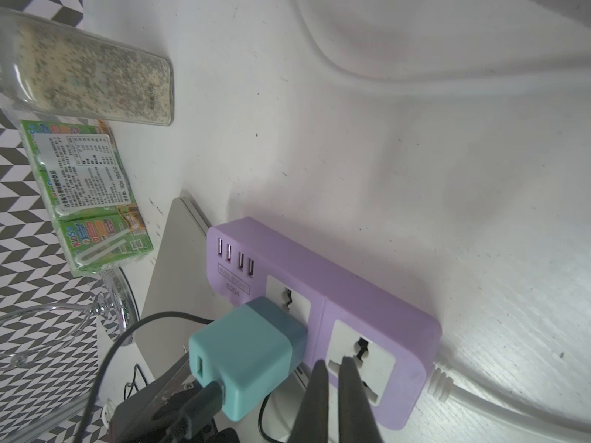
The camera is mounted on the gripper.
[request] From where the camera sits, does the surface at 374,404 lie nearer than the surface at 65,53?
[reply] Yes
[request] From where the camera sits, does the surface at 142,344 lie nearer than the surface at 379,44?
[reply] No
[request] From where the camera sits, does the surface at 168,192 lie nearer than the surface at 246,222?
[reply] No
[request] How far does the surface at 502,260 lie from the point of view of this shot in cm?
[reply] Roughly 9.9 cm
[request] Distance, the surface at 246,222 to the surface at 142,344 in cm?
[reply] Roughly 32.6 cm
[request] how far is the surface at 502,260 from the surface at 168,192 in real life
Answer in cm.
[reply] Roughly 28.2 cm
